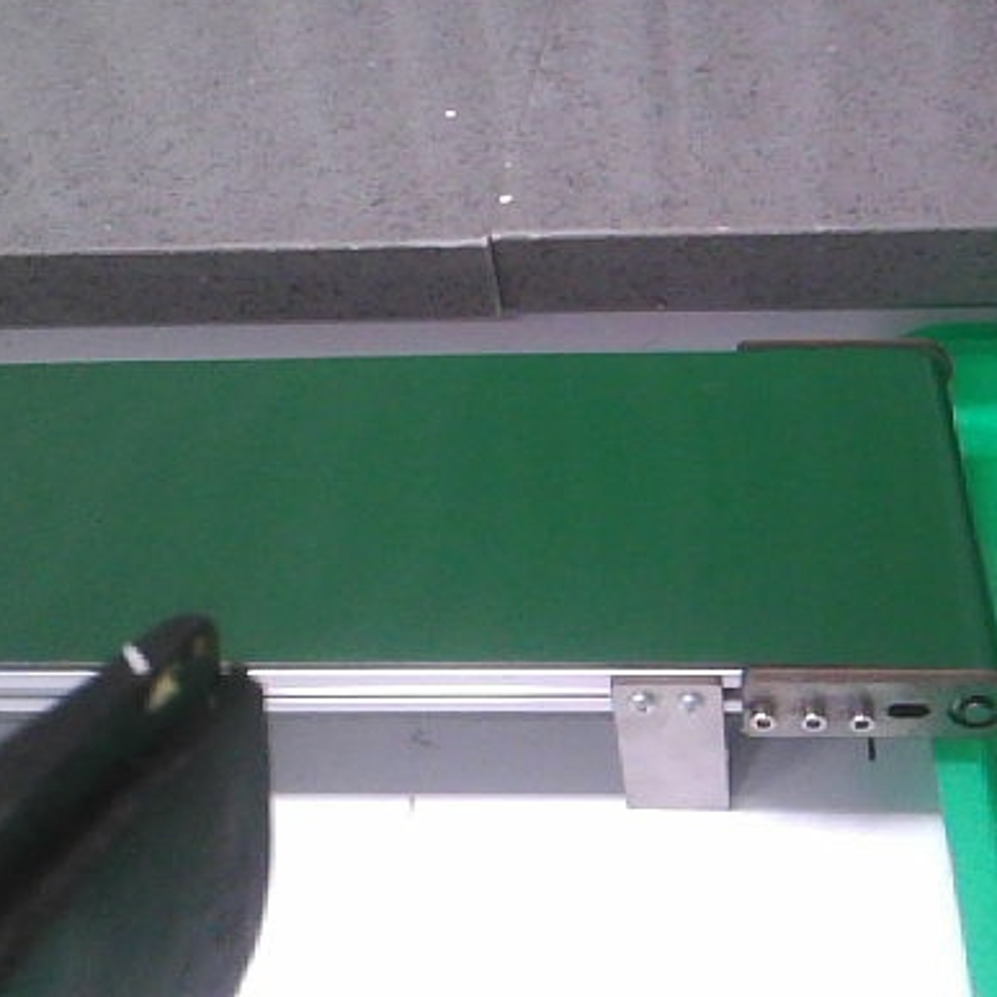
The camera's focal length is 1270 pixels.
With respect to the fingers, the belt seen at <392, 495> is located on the left.
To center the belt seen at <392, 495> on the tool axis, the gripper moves 9.1 centimeters to the left and 13.2 centimeters down.
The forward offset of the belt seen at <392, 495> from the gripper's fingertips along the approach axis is 29.8 centimeters.
